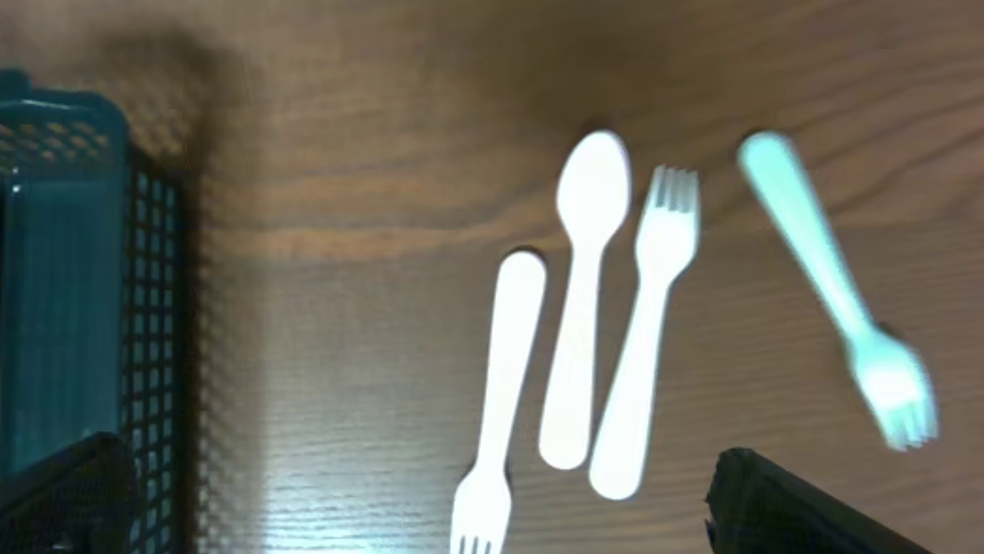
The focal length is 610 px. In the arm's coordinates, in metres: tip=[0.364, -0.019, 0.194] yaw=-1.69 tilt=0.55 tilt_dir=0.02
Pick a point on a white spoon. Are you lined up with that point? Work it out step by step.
White spoon: at (594, 183)
Going straight down, the gripper lands at: (457, 386)
Error right in the picture ≈ 0.068 m
Error up in the picture ≈ 0.098 m
Picture right, in the arm's axes = (cos(yaw), sin(yaw)) = (cos(-1.69), sin(-1.69)) = (-0.119, -0.993)
Picture up, in the arm's axes = (-sin(yaw), cos(yaw)) = (0.993, -0.119)
Move = error right × picture right + error up × picture up = 0.068 × (-0.119, -0.993) + 0.098 × (0.993, -0.119) = (0.089, -0.079) m
Goal = tip + move = (0.364, -0.019) + (0.089, -0.079) = (0.453, -0.098) m
Length of the move = √(0.089² + (-0.079)²) = 0.119 m
Lined up (within 0.02 m)? 0.119 ≥ 0.02, so no
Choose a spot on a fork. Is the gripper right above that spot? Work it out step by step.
Fork: at (670, 227)
Going straight down, the gripper lands at: (457, 386)
Error right in the picture ≈ 0.103 m
Error up in the picture ≈ 0.077 m
Picture right, in the arm's axes = (cos(yaw), sin(yaw)) = (cos(-1.69), sin(-1.69)) = (-0.119, -0.993)
Picture up, in the arm's axes = (-sin(yaw), cos(yaw)) = (0.993, -0.119)
Move = error right × picture right + error up × picture up = 0.103 × (-0.119, -0.993) + 0.077 × (0.993, -0.119) = (0.064, -0.111) m
Goal = tip + move = (0.364, -0.019) + (0.064, -0.111) = (0.428, -0.130) m
Length of the move = √(0.064² + (-0.111)²) = 0.128 m
Lined up (within 0.02 m)? 0.128 ≥ 0.02, so no
